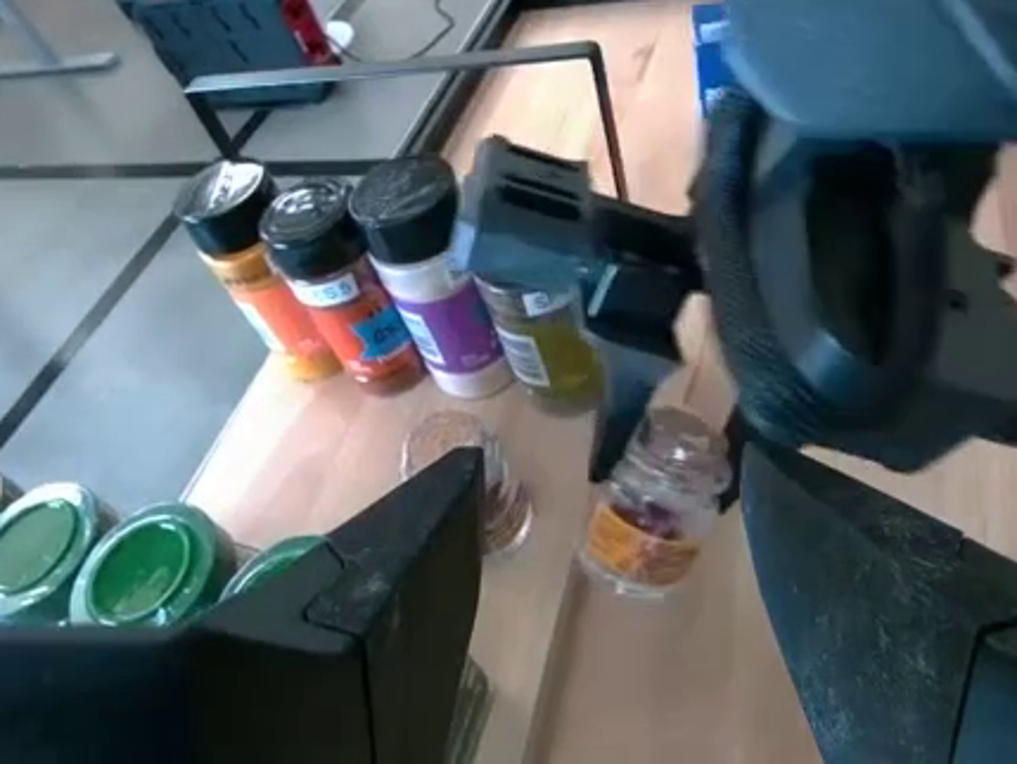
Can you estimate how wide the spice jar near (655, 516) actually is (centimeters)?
About 3.7 cm across.
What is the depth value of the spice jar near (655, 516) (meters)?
Roughly 0.243 m.
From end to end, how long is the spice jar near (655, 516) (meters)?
Looks like 0.063 m.
